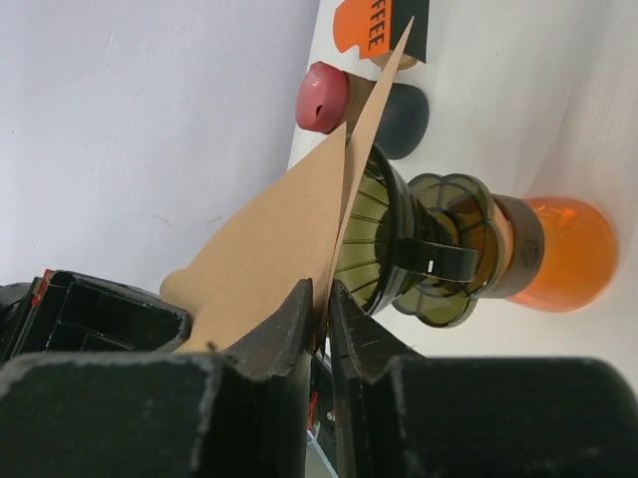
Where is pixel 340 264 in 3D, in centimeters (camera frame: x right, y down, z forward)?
(1.1, 1.5, 24.8)

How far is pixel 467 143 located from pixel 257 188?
1.652ft

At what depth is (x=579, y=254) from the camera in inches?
10.25

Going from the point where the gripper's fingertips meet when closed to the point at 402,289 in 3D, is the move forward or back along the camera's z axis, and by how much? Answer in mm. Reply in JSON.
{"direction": "forward", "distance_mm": 43}

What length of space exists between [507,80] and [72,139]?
654 millimetres

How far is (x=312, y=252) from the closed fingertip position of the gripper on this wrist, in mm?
13

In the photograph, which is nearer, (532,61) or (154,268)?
(532,61)

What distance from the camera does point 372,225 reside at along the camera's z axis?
0.25 m

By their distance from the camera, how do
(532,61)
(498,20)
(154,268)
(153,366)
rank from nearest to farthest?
(153,366)
(532,61)
(498,20)
(154,268)

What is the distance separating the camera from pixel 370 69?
550 mm

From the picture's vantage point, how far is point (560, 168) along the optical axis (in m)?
0.31

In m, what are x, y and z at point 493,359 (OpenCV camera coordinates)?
(0.015, 0.010, 0.034)

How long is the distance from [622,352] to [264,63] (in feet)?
2.33

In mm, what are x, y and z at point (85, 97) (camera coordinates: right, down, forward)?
(-391, -237, 633)

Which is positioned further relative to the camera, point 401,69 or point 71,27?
point 71,27

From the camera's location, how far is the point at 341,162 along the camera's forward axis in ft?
0.52

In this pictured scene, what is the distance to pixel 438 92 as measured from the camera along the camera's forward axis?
435mm

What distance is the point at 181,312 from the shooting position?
0.589 feet

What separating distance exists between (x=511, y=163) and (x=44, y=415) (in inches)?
14.91

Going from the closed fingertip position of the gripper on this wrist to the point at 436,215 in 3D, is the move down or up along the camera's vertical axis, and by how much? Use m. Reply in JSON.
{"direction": "up", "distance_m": 0.033}

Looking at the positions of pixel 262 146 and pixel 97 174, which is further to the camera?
pixel 262 146

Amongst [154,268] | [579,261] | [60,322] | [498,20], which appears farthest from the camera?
[154,268]

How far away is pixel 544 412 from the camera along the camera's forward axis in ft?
0.10

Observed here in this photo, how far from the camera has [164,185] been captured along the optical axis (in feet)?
2.39

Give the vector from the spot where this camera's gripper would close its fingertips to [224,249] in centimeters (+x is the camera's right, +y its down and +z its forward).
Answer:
(-4.6, -1.3, 3.9)

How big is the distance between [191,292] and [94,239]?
0.62 m

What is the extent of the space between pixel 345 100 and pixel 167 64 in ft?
1.43
